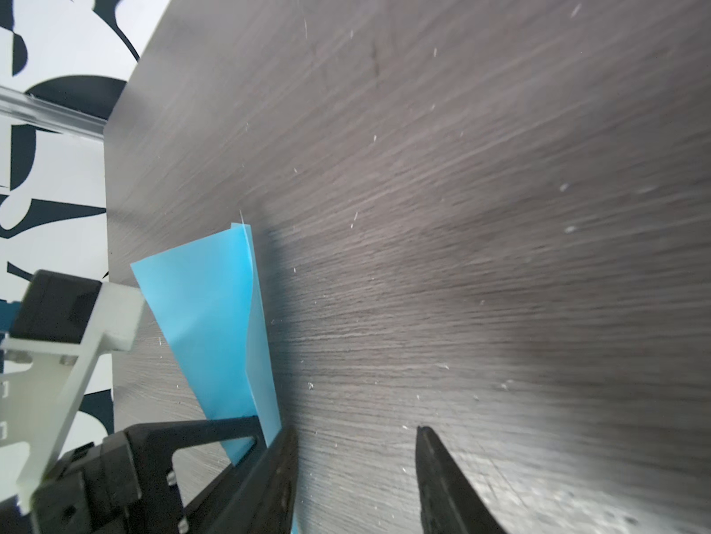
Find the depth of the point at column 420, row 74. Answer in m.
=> 0.144 metres
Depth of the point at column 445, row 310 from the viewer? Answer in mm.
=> 133 millimetres
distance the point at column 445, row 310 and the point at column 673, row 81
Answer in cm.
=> 10.0 centimetres
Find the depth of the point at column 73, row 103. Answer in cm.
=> 54.4 centimetres
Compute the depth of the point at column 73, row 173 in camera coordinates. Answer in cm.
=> 57.4 centimetres
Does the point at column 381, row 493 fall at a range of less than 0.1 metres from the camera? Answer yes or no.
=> No
